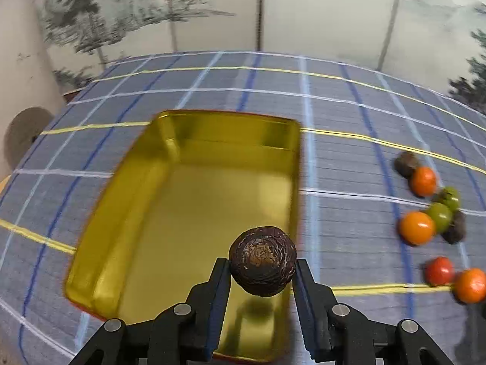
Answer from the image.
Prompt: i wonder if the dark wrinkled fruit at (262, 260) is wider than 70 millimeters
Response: No.

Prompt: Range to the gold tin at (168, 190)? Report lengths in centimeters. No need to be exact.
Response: 24 centimeters.

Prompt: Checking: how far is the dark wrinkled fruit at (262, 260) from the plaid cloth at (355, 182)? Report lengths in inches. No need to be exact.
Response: 8 inches.

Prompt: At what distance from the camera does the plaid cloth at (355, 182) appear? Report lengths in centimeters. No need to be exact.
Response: 26 centimeters.

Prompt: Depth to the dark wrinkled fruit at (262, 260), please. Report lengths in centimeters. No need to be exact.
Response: 11 centimeters.

